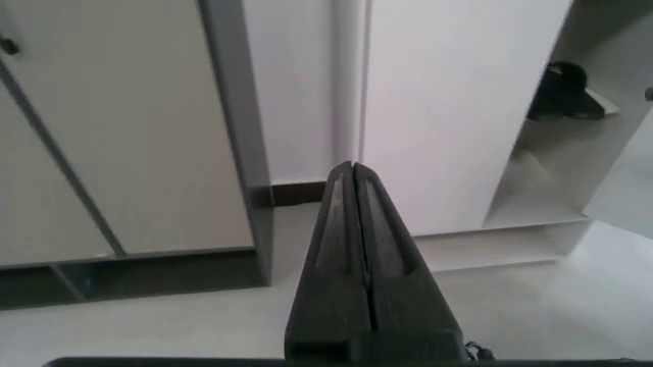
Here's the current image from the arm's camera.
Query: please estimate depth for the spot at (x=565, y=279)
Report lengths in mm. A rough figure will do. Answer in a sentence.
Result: I'd say 686 millimetres.
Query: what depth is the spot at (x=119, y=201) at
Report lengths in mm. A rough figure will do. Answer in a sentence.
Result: The camera is 502 millimetres from the spot at (x=119, y=201).
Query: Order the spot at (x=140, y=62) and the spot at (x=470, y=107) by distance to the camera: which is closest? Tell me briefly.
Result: The spot at (x=140, y=62), it seems.
